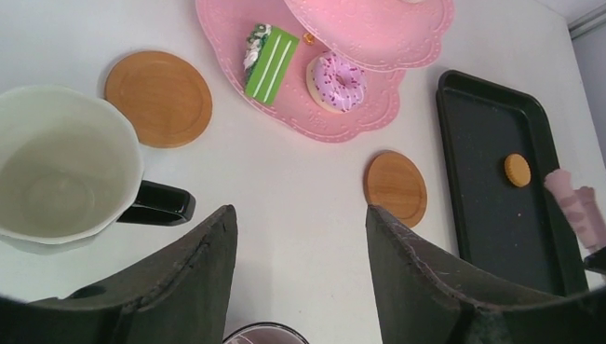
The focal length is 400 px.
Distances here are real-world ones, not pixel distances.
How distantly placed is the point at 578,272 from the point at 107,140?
0.626 m

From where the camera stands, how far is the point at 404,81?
51.7 centimetres

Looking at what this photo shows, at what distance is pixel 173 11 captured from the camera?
14.98 inches

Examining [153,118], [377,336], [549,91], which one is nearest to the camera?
[153,118]

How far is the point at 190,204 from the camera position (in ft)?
0.799

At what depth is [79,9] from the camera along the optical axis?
337 mm

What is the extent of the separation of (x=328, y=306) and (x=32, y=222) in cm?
24.9

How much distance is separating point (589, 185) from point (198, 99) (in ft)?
2.245

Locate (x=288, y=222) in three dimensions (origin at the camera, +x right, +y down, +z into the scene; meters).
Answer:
(-0.014, 0.047, 0.378)

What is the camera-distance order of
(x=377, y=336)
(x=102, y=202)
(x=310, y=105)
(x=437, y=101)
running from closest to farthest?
(x=102, y=202) → (x=377, y=336) → (x=310, y=105) → (x=437, y=101)

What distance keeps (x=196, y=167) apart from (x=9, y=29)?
177 millimetres

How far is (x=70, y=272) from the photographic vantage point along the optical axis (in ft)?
0.928

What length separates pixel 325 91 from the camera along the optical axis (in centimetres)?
40.9

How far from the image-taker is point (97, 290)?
7.5 centimetres

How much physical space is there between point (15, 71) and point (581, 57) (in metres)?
1.003

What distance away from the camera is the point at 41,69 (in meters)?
0.310

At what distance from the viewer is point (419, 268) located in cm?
8.6

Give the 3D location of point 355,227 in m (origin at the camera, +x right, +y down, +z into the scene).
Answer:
(0.054, 0.058, 0.414)

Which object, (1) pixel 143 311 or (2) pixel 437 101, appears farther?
(2) pixel 437 101

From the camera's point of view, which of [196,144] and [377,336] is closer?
[196,144]

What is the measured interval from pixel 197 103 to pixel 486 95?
437 millimetres

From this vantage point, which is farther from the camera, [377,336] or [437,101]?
[437,101]

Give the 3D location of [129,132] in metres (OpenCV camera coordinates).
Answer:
(-0.094, -0.021, 0.218)
